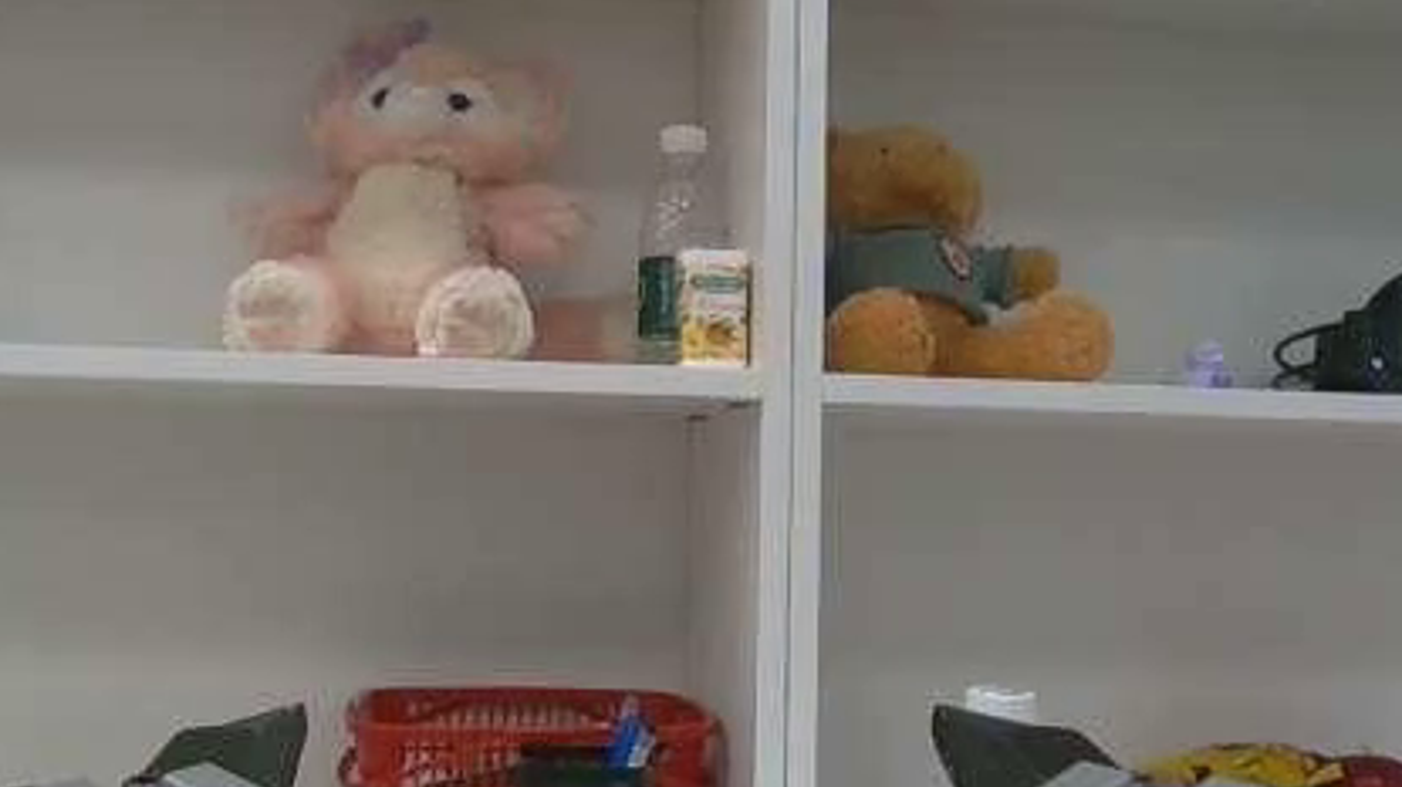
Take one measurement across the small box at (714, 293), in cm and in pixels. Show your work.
Real span ≈ 7.1 cm
Opposite edges: (714, 251), (714, 363)
Span in pixels = 363 - 251 = 112 px
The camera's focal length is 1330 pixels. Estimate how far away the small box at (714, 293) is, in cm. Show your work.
Distance = focal length * real span / span in pixels = 1330 * 7.1 / 112 = 84.3 cm
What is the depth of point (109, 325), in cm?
101.2
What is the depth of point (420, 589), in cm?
102.5
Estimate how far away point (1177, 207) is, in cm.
109.7
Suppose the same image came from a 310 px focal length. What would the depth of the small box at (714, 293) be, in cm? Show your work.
Distance = focal length * real span / span in pixels = 310 * 7.1 / 112 = 19.7 cm
